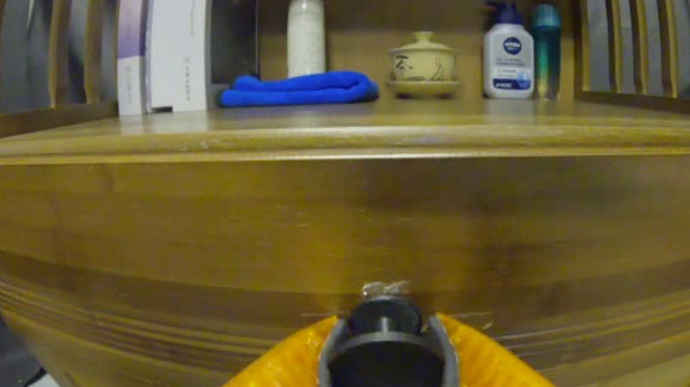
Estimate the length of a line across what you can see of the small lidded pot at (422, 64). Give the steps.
Physical span ≈ 6.9 cm
Opposite edges: (391, 65), (456, 65)
Span in pixels = 456 − 391 = 65 px
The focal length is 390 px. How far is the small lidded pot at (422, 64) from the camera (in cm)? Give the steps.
Depth = focal length × physical span ÷ span in pixels = 390 × 6.9 ÷ 65 = 41.4 cm
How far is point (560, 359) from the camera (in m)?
0.144
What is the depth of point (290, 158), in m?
0.126
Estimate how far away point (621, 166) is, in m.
0.129
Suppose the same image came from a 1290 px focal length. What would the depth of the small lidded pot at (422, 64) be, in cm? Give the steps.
Depth = focal length × physical span ÷ span in pixels = 1290 × 6.9 ÷ 65 = 136.9 cm
